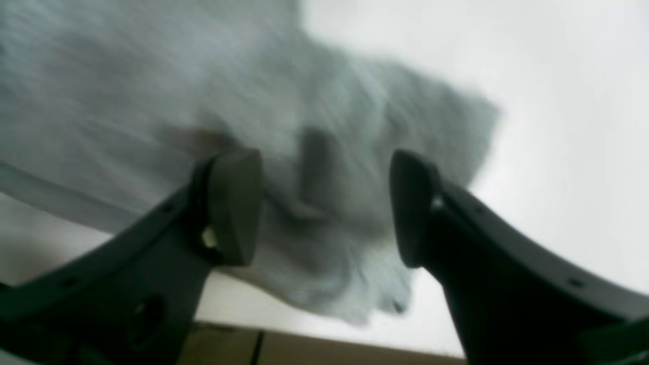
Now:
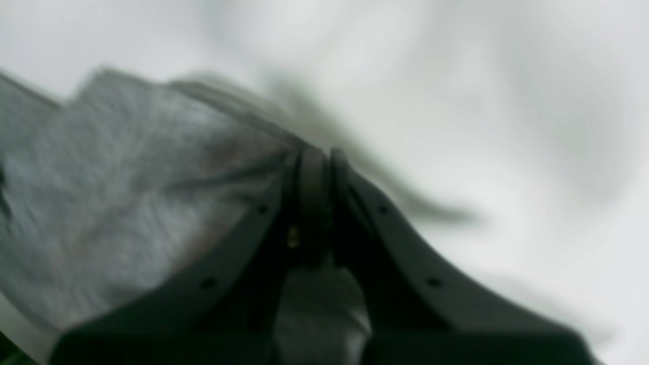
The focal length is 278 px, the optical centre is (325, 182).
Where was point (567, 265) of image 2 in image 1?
[422, 40]
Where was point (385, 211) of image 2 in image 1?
on the gripper
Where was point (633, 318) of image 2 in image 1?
[470, 70]
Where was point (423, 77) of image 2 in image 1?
out of view
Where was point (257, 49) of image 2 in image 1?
out of view
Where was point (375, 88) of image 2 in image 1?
out of view
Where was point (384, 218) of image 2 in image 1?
on the gripper
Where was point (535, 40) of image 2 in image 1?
out of view
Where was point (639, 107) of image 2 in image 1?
out of view
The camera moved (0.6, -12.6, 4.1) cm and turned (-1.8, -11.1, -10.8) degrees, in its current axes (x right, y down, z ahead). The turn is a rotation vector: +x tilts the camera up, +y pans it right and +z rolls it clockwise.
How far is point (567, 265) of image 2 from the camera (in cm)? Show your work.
Match in image 1: (422, 40)
Lens distortion: small
Without the rotation = (422, 40) rotated by (1.8, 11.1, 10.8) degrees = (520, 42)
Disparity in y = 42 − 265 = -223 px
Pixels from centre = 42 − 182 = -140 px
Depth = (focal length × move down − pixels from centre × move ahead) ÷ disparity = (278 × (-12.6) − (-140) × 4.1) ÷ (-223) = (-3502.8 − (-574)) ÷ (-223) = -2928.8 ÷ (-223) = 13.1 cm
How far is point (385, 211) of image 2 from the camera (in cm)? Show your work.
Match in image 1: it moves with the camera, so can't triangulate
Depth by eye ≈ 8.4 cm
